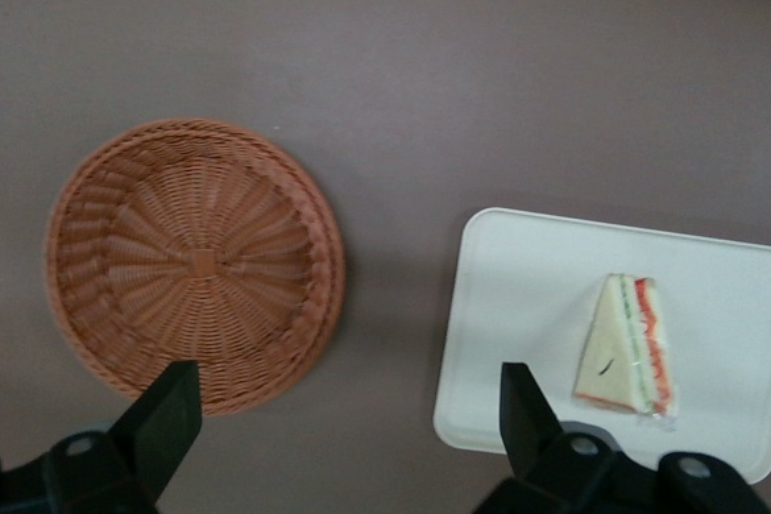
Looking down the gripper's axis, the fingertips are behind the basket located at 194,261 by 36 cm.
The arm's lateral step to align the jaws with the basket located at 194,261 is 19 cm left.
